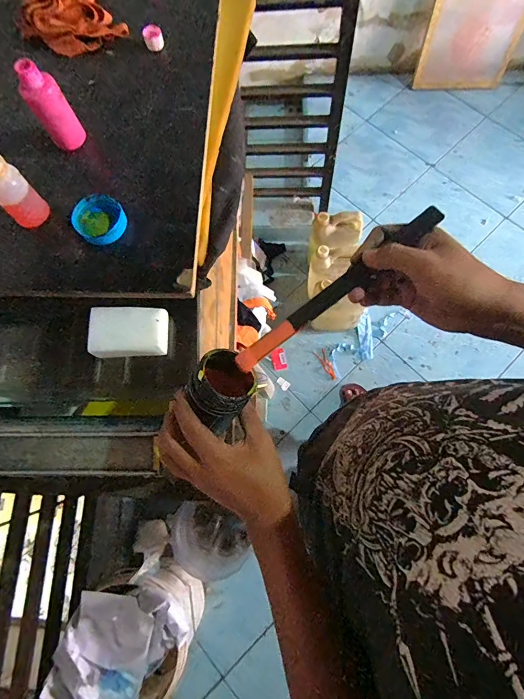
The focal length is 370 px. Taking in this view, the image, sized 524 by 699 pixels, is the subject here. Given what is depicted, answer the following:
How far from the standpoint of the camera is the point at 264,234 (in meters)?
1.558

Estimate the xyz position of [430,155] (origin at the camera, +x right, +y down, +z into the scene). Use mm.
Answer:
(762, -879, 1679)

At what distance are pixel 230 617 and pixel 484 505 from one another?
1.317 metres

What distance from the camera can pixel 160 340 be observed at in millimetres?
456

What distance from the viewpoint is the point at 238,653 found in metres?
1.208

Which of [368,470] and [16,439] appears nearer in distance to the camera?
[368,470]

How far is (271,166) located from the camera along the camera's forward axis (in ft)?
4.417

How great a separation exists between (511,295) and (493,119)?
1.984m

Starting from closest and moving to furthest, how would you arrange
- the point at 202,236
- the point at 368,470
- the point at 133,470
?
the point at 368,470
the point at 133,470
the point at 202,236

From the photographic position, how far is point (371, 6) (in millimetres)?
1618

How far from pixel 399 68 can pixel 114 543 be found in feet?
8.052

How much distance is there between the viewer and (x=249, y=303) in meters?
1.076

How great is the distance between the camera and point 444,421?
306 mm

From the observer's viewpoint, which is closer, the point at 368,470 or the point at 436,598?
the point at 436,598

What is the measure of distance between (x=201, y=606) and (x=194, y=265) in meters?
1.160

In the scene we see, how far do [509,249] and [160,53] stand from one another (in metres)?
1.546

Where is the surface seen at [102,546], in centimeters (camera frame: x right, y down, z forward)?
(-47.9, 59.2, 111.2)

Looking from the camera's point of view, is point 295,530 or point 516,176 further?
point 516,176

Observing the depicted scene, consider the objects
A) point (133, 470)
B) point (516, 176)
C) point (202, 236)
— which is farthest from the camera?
point (516, 176)

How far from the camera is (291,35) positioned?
70.50 inches

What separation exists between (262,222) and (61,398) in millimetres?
1144

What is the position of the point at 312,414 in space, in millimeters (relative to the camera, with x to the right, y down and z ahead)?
(194, 246, 1408)

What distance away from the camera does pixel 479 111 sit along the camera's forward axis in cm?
175.5
